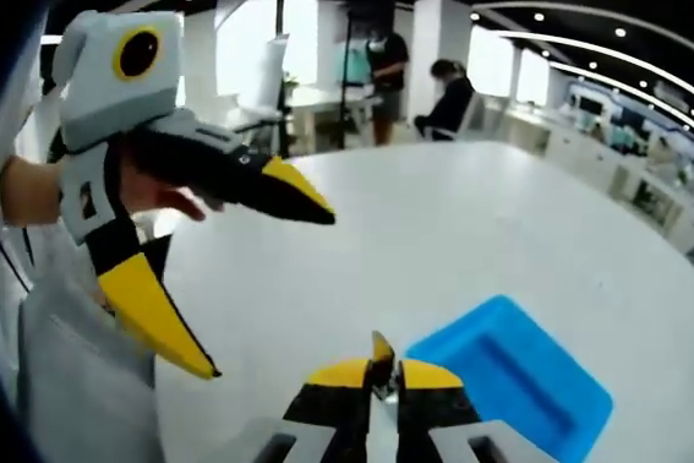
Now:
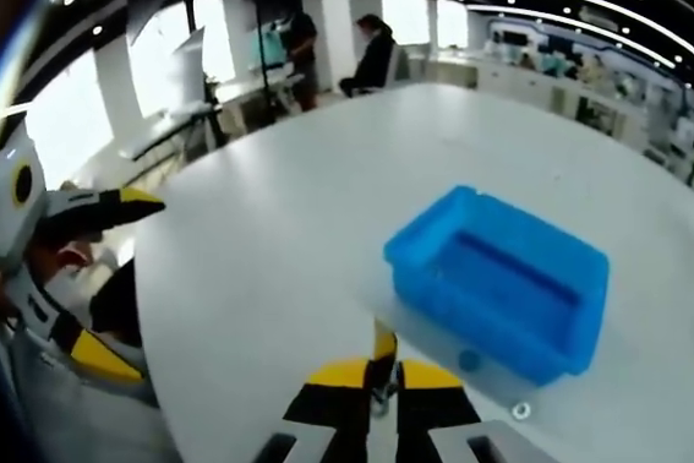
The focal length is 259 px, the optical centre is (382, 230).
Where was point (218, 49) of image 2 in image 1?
[305, 50]
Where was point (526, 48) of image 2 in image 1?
[600, 117]
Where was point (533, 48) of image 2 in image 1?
[606, 118]
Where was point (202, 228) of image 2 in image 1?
[241, 246]
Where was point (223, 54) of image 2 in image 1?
[310, 55]
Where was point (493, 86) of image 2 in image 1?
[561, 155]
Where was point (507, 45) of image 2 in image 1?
[582, 112]
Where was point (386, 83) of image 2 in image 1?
[458, 131]
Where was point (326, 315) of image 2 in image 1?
hidden
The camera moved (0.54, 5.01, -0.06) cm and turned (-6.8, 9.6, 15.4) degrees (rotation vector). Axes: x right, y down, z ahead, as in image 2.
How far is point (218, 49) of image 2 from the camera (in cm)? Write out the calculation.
Same point in image 1: (305, 50)
Lens distortion: too large to triangulate
Depth ≈ 248.6 cm
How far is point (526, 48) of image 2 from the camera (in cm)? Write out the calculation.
Same point in image 1: (600, 117)
Lens distortion: too large to triangulate
Depth ≈ 326.7 cm
